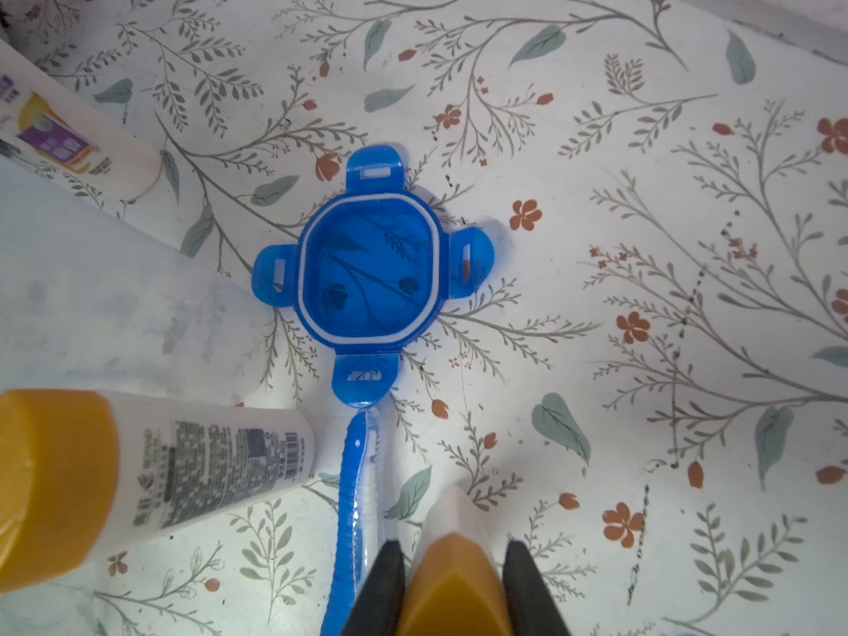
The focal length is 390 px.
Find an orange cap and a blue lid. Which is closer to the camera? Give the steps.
Orange cap: pixel (40, 451), depth ~ 8.7 cm
Blue lid: pixel (371, 271), depth ~ 20.9 cm
Comparison: 8.7 < 20.9
Answer: orange cap
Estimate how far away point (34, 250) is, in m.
0.106
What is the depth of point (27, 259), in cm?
10.4
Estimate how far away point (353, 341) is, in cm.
19.6
